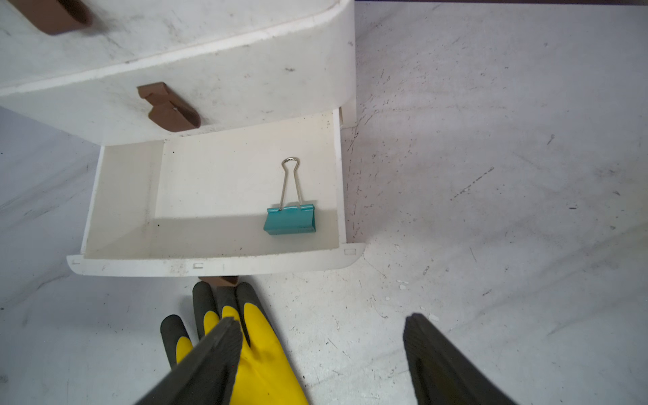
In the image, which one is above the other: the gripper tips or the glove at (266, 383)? The gripper tips.
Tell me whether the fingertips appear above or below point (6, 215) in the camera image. Below.
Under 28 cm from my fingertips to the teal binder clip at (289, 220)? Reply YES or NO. YES.
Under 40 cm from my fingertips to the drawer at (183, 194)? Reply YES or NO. YES.
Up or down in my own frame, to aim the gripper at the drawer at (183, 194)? Down.
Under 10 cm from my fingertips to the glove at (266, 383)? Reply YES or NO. NO.
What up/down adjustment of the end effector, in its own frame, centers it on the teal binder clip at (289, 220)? Down: 3.9 cm.
